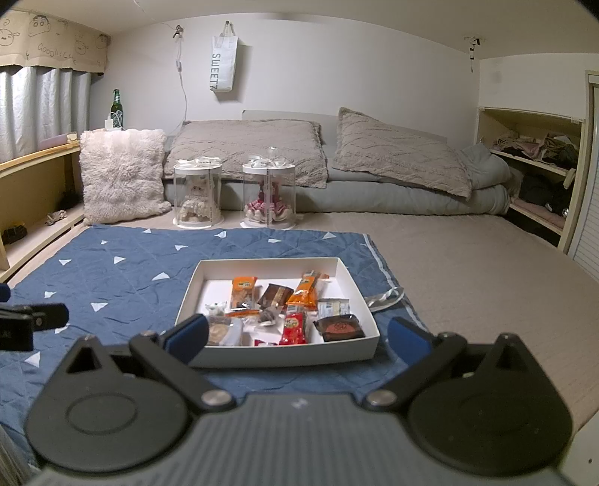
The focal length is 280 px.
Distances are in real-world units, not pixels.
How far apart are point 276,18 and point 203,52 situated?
0.425m

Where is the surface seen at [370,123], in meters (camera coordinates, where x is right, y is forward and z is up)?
(0.365, 1.288, 0.677)

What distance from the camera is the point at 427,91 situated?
127.0 centimetres

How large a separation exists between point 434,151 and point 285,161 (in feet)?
2.626

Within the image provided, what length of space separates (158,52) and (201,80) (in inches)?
12.99

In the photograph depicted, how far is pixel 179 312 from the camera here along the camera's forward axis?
475 mm

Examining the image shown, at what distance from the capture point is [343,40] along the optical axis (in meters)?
1.143

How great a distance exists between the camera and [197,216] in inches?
38.42

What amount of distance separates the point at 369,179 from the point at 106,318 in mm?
1107

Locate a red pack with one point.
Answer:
[294, 327]

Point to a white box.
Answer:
(355, 288)

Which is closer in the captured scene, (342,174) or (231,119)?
(342,174)

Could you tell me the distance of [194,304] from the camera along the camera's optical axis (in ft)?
1.775

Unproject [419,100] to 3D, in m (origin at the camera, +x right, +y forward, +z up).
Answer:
(0.678, 1.298, 0.876)

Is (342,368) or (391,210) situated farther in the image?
(391,210)

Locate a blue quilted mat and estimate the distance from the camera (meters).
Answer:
(123, 269), 0.630 meters

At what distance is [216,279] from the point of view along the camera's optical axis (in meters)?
0.637

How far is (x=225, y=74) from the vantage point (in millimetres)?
1116

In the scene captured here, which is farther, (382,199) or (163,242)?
(382,199)

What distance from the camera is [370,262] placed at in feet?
2.445
